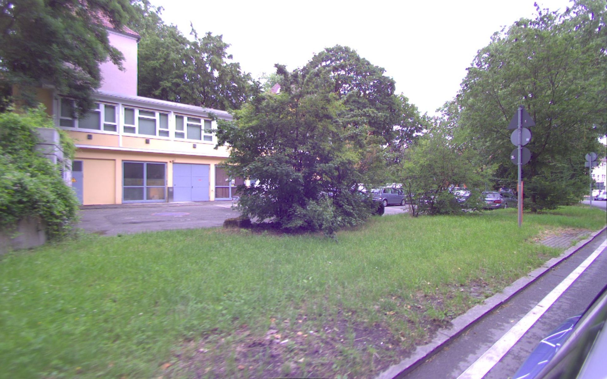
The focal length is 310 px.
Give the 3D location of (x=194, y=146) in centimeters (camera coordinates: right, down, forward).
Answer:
(-877, -320, 2635)

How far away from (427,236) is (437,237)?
48cm

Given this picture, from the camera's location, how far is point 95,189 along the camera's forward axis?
22352mm

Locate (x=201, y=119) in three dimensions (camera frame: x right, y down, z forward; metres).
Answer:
(-8.40, -5.45, 26.92)

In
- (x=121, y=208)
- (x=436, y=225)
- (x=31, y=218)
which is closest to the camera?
(x=31, y=218)

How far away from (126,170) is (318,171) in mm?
19309

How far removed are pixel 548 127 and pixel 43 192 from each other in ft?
71.3

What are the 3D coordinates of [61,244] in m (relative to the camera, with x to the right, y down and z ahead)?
(-5.46, 1.30, 7.20)

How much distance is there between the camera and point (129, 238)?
8.36m

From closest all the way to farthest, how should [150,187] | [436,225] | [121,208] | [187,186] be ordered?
[436,225] < [121,208] < [150,187] < [187,186]

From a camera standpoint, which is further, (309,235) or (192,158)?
(192,158)

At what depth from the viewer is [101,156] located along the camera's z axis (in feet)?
73.7

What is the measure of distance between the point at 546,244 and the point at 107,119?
2560cm

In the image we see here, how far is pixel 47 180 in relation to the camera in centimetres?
732

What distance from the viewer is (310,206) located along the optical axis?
8.48 metres

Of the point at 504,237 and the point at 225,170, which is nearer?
the point at 504,237

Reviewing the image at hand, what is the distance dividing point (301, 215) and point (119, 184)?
19.3 meters

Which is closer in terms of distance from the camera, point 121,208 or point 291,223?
point 291,223

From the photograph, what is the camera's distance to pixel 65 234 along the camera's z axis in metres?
8.82

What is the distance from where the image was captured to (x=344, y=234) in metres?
8.92

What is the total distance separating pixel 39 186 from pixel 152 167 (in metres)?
18.8

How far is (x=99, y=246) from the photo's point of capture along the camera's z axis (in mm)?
6885

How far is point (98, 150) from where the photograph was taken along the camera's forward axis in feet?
73.4
